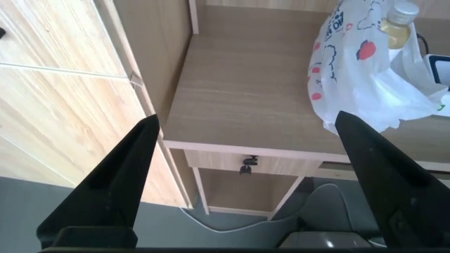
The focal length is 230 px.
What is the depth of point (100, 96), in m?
0.388
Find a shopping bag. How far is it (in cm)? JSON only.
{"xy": [351, 70], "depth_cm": 32.9}
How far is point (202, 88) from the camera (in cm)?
47.5
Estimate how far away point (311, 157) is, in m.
0.408
